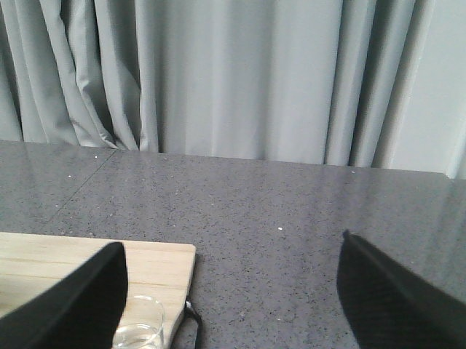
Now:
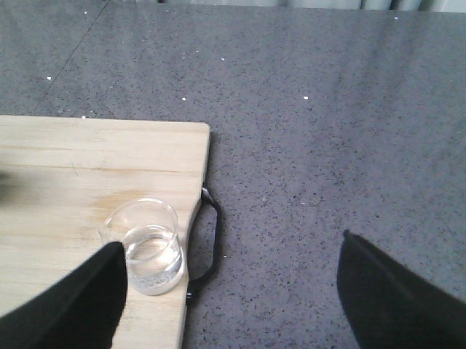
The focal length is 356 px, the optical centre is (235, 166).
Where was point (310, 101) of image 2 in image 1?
[284, 231]
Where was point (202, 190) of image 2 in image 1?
[186, 303]
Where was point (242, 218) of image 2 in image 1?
[221, 331]
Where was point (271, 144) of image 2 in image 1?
[250, 265]
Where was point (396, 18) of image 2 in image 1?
[353, 172]
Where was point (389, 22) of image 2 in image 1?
[348, 174]
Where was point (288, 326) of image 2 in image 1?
out of view
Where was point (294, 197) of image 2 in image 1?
[270, 313]
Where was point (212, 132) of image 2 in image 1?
[197, 254]
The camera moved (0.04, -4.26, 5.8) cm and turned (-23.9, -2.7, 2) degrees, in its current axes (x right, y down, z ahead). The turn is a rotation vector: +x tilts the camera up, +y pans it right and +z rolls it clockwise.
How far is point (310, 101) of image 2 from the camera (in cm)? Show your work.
Match in image 1: (284, 231)
Lens distortion: small
Without the rotation = (284, 231) rotated by (23.9, 2.7, -2) degrees = (302, 78)
Disparity in y = 78 - 101 = -23 px
Pixels from centre = 78 - 166 = -88 px
Depth = (focal length * move down - pixels from centre * move ahead) / disparity = (356 * (-4.26) - (-88) * 5.8) / (-23) = (-1516.56 - (-510.4)) / (-23) = -1006.16 / (-23) = 43.7 cm
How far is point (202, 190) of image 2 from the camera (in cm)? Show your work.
Match in image 1: (186, 303)
Lens distortion: small
Without the rotation = (186, 303) rotated by (23.9, 2.7, -2) degrees = (208, 149)
Disparity in y = 149 - 190 = -41 px
Pixels from centre = 149 - 166 = -17 px
Depth = (focal length * move down - pixels from centre * move ahead) / disparity = (356 * (-4.26) - (-17) * 5.8) / (-41) = (-1516.56 - (-98.6)) / (-41) = -1417.96 / (-41) = 34.6 cm
